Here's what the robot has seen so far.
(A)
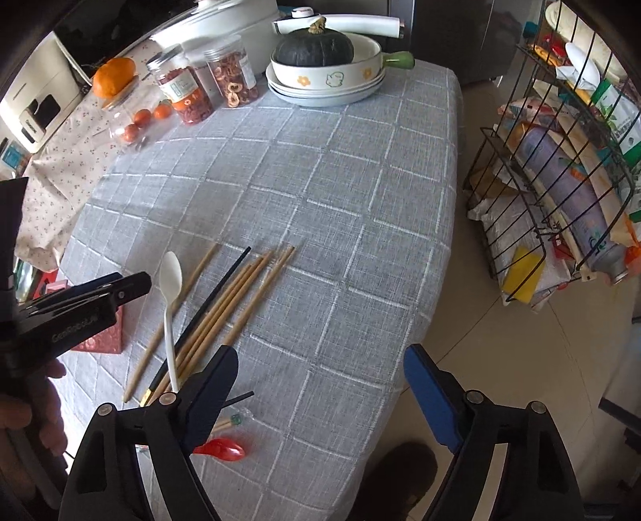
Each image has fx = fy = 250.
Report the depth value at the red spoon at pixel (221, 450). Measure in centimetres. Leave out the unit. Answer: 18.6
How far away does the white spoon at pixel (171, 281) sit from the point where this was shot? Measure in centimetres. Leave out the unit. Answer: 23.7
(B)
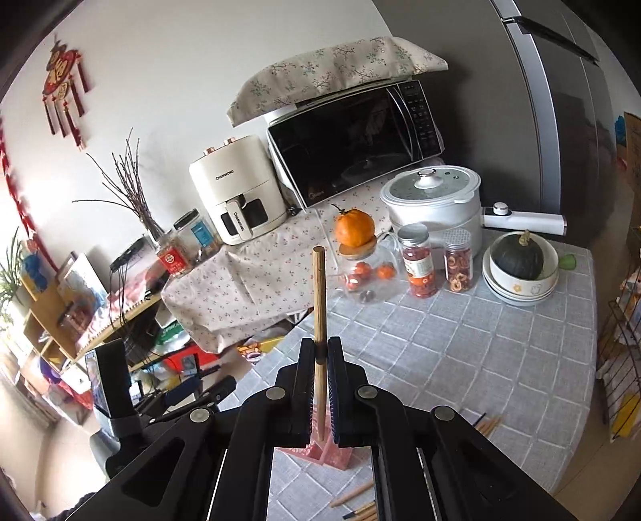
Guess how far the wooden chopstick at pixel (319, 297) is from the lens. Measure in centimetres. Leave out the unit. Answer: 12.4
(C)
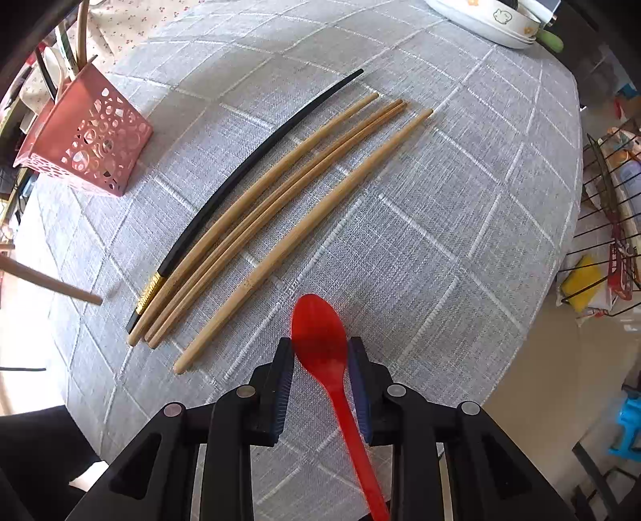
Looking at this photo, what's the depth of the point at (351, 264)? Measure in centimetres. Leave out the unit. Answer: 12.8
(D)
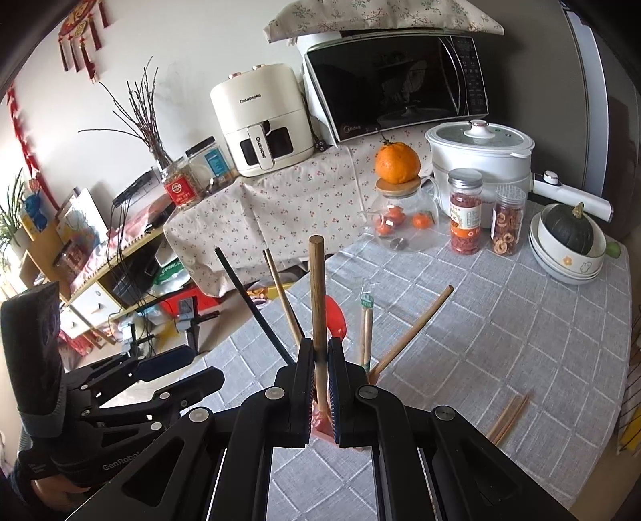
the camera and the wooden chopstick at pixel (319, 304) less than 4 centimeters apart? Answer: no
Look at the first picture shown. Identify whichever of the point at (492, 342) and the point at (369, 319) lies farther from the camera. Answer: point at (492, 342)
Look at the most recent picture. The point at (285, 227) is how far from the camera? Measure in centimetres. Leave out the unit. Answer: 67.2
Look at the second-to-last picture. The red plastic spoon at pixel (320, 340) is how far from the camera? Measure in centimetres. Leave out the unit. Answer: 11.2
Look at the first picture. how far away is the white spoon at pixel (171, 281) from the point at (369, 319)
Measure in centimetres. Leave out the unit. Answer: 21.2
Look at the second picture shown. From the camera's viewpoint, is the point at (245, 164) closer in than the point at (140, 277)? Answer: yes
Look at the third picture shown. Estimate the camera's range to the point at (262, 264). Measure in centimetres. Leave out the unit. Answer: 12.8
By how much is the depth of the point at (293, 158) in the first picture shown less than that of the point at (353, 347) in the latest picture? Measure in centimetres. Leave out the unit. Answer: 8.6
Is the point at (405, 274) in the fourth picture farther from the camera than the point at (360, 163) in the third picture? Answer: yes
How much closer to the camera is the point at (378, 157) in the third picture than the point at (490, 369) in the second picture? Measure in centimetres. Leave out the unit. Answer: 17.7
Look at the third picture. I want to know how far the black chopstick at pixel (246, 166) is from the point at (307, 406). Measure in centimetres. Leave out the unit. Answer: 14.2
